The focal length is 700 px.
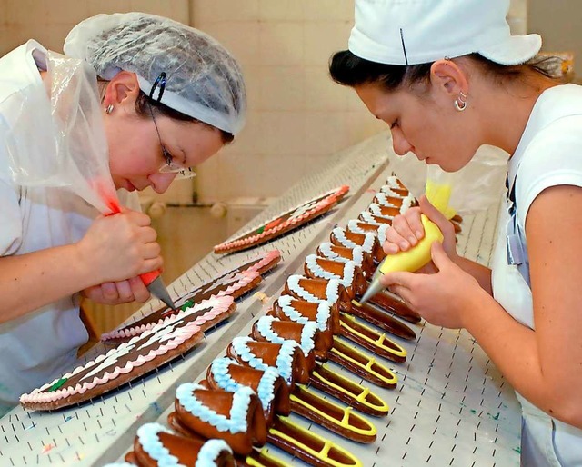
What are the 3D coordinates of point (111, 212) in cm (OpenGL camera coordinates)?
(-32, 4, -125)

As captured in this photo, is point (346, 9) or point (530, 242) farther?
point (346, 9)

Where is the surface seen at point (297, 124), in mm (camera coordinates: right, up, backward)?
(29, 470, -3004)

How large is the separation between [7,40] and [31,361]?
6.73 feet

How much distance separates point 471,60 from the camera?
99 cm

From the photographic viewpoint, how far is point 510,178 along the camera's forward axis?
104 centimetres

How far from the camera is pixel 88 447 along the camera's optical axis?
820mm

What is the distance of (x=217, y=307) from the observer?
3.74 feet

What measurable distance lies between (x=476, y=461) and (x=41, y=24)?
2680 mm

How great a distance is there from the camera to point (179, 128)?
1.29m

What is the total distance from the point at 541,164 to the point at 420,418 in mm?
397

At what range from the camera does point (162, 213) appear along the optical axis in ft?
9.97

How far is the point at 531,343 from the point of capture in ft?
2.91

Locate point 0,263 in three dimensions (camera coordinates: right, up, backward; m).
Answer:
(-0.49, -0.05, -1.19)

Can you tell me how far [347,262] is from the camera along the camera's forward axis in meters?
1.27

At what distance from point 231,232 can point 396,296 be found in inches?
70.5

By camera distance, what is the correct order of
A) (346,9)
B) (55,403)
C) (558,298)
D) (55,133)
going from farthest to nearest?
(346,9), (55,133), (55,403), (558,298)

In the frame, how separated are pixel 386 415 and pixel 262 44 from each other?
2217 millimetres

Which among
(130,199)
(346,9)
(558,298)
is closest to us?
(558,298)

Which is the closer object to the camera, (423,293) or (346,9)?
(423,293)

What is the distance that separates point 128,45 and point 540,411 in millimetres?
936

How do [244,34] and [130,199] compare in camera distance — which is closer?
[130,199]

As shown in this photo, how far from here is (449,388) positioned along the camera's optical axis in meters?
1.12
